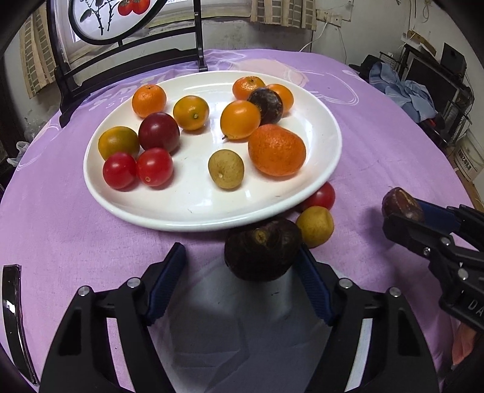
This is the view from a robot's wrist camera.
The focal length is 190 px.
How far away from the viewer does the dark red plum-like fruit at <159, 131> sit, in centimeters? 13.7
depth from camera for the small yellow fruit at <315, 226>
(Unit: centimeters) 10.8
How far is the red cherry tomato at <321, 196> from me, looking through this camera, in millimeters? 123
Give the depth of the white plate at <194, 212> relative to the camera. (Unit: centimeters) 12.5
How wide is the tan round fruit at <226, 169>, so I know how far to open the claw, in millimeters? 24
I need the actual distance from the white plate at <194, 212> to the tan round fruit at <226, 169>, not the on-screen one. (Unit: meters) 0.036
